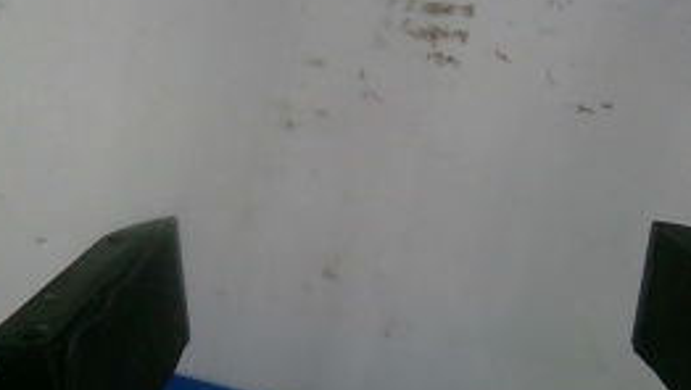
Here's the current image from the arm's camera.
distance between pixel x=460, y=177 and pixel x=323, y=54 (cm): 9
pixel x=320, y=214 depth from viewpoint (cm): 28
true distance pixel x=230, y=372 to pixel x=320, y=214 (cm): 10
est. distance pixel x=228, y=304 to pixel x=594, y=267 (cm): 18
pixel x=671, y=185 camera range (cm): 26
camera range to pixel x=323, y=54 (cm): 27
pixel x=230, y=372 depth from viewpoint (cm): 30
